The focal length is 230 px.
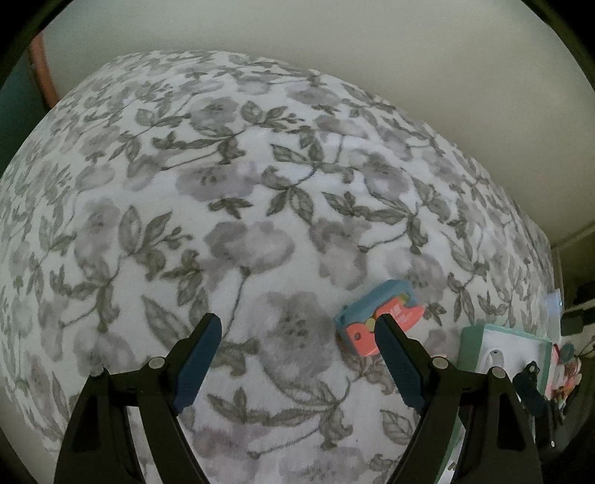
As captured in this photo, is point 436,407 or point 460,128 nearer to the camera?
point 436,407

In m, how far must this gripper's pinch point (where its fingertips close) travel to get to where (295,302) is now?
0.039

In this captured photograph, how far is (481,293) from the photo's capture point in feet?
0.676

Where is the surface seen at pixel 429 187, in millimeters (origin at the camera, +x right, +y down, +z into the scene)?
(151, -78, 220)

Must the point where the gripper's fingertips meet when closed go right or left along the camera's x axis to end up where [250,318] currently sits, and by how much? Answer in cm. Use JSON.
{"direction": "left", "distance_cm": 3.3}

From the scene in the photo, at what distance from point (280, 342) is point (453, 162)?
351mm

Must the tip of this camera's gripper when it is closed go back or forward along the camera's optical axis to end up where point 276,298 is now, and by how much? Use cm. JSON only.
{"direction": "forward", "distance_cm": 3.8}

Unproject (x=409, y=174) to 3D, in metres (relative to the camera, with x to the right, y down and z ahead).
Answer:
(0.126, -0.091, 0.222)

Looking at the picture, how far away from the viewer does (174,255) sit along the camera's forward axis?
6.42 inches

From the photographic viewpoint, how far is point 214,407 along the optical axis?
0.436 ft

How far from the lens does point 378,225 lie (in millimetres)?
205

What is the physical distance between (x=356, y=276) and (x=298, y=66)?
36.1 cm

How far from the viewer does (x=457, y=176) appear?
0.263 m

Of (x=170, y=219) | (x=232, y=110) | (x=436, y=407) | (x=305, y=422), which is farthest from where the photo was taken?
(x=232, y=110)

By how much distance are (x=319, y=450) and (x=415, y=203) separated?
0.254m

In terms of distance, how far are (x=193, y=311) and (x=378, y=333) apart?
0.415 feet

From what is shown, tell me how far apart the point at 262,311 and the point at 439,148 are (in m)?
0.344

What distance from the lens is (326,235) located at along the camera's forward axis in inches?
7.55

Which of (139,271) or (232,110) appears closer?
(139,271)

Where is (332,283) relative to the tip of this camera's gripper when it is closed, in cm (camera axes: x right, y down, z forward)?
(2.9, -1.3, 4.9)

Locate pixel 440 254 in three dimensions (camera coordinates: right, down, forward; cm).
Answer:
(15.3, -0.1, 20.9)

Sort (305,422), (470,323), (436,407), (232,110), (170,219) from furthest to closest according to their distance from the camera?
1. (232,110)
2. (470,323)
3. (170,219)
4. (305,422)
5. (436,407)

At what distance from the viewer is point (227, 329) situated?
0.154m

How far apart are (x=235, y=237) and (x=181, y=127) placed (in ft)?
0.525

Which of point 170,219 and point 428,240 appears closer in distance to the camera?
point 170,219

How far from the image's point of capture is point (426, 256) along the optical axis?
0.671 feet

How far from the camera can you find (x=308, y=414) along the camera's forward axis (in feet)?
0.468
